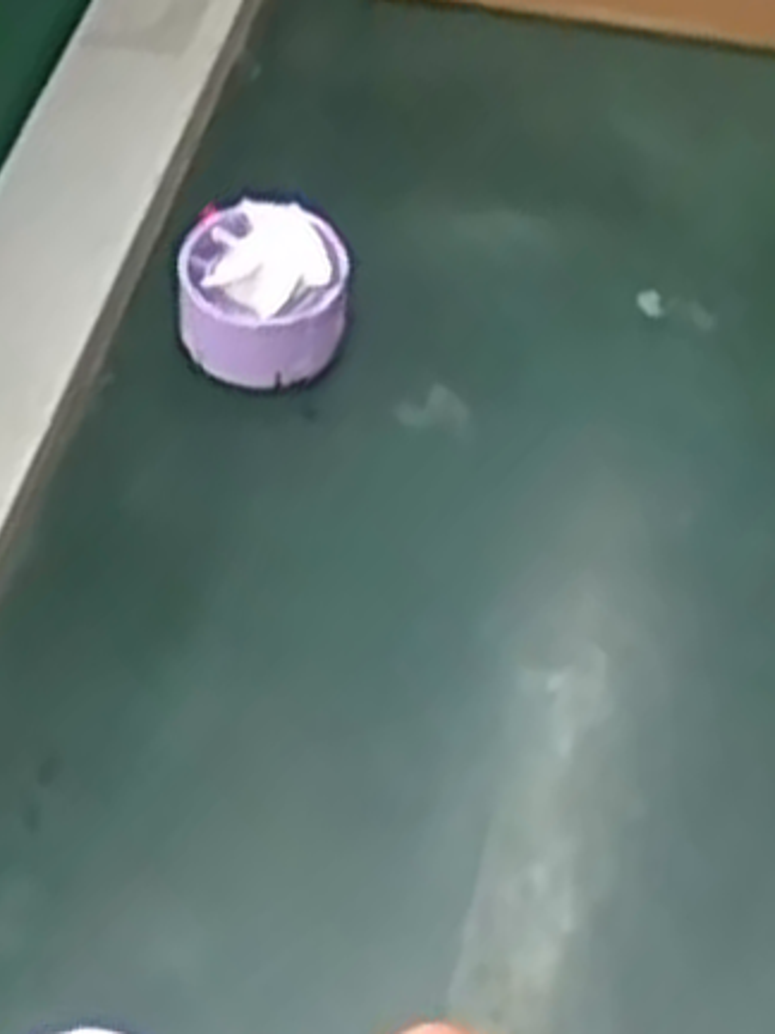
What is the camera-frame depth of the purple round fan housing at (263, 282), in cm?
53.6
